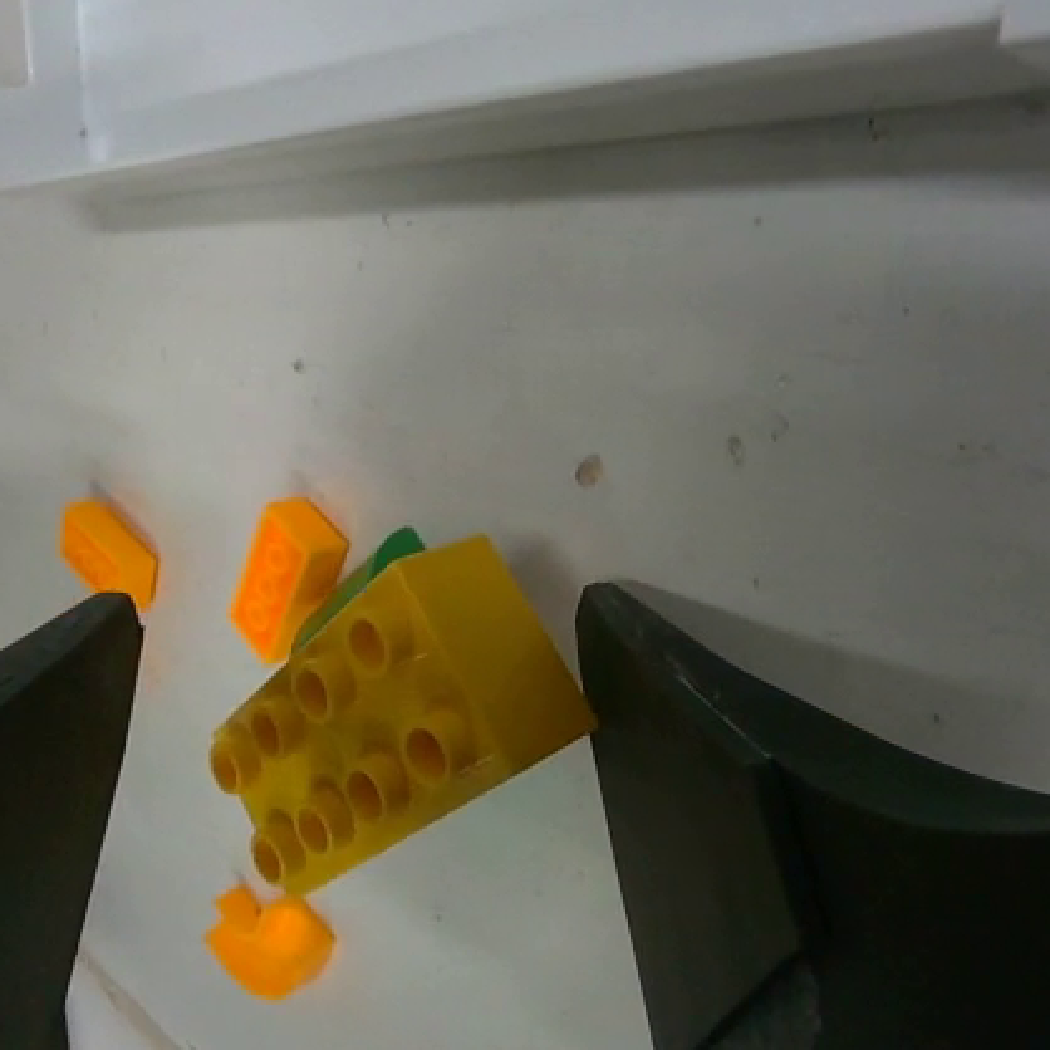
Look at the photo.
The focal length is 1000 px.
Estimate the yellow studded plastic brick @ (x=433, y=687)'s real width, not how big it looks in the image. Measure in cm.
3.0
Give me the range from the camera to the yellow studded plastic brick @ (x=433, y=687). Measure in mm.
130
